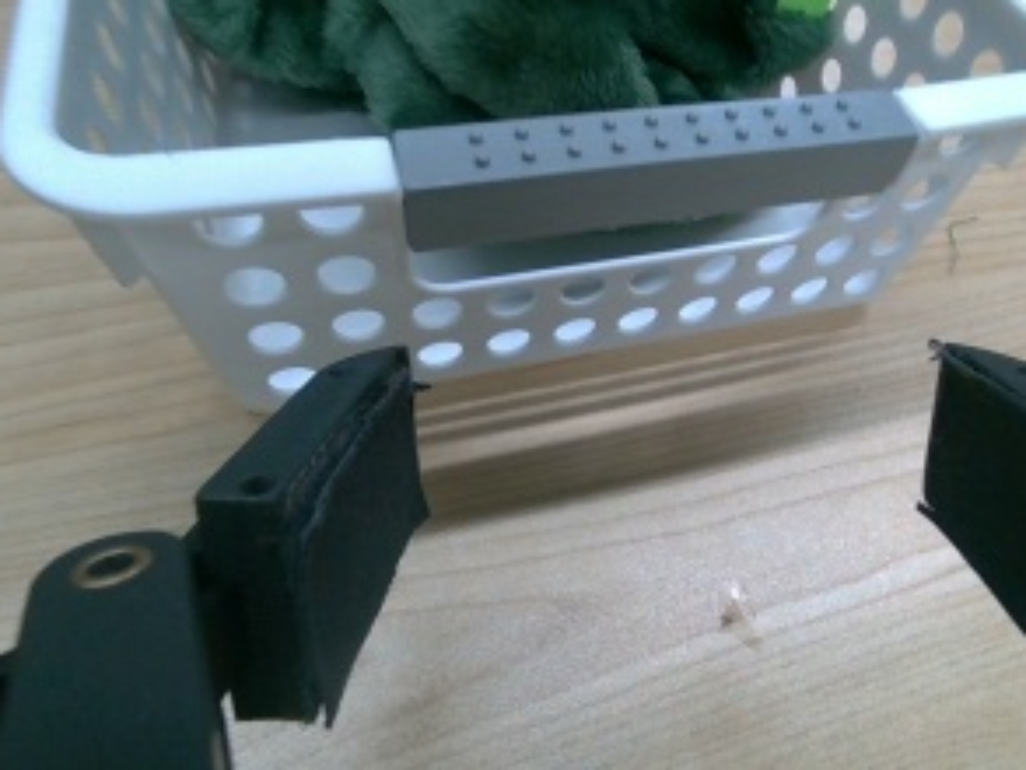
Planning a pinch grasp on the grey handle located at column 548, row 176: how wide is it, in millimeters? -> Looks like 16 mm.
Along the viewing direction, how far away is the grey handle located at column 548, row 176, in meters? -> Close to 0.103 m.
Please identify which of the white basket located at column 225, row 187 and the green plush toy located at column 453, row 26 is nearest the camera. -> Should be the white basket.
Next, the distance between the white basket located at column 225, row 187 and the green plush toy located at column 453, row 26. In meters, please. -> About 0.058 m apart.
